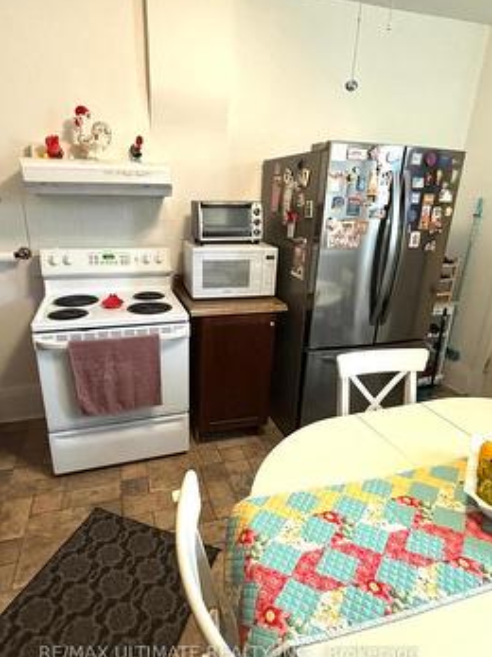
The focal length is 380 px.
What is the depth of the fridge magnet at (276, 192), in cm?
242.8
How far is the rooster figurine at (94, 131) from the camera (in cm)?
213.7
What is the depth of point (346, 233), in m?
2.07
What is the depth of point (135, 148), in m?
2.22
